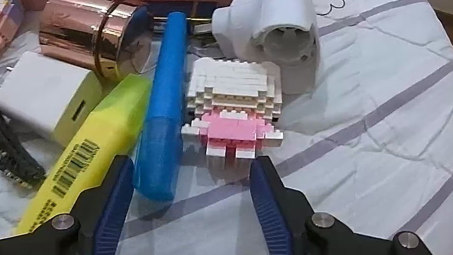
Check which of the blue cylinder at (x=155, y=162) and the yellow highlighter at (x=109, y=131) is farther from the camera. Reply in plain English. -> Between the blue cylinder at (x=155, y=162) and the yellow highlighter at (x=109, y=131), the one lying at greater depth is the yellow highlighter.
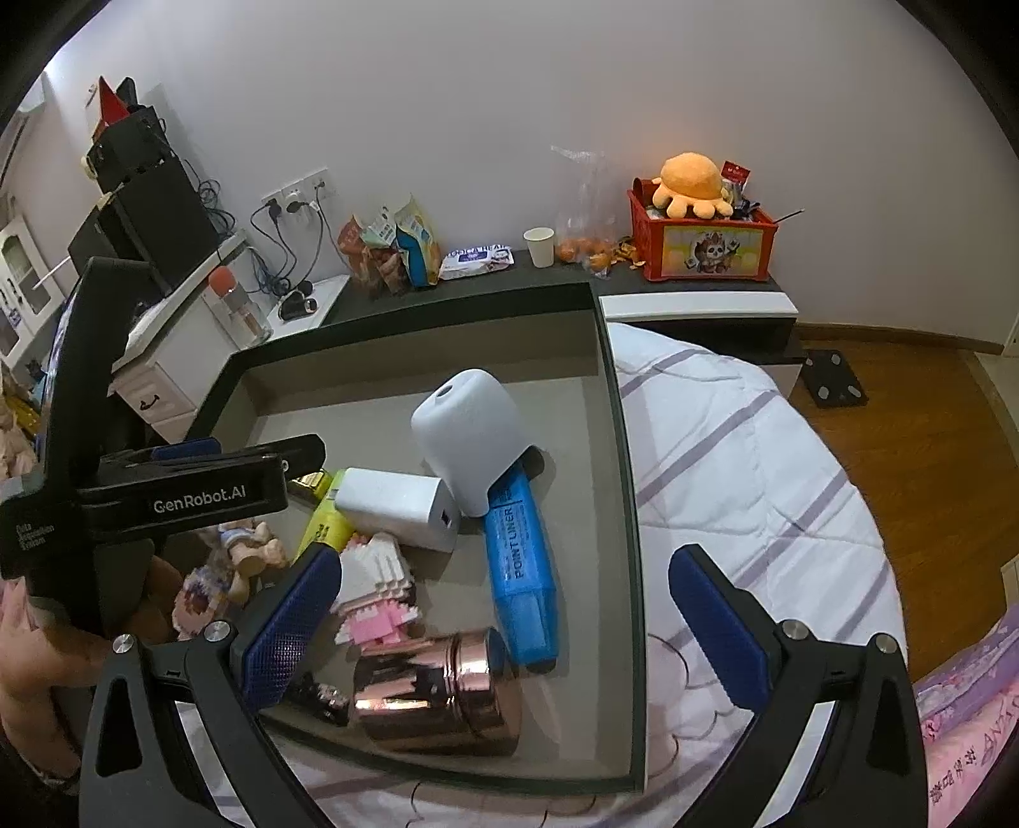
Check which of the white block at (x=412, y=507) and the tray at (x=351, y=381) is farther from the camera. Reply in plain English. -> Between the white block at (x=412, y=507) and the tray at (x=351, y=381), the one lying at greater depth is the tray.
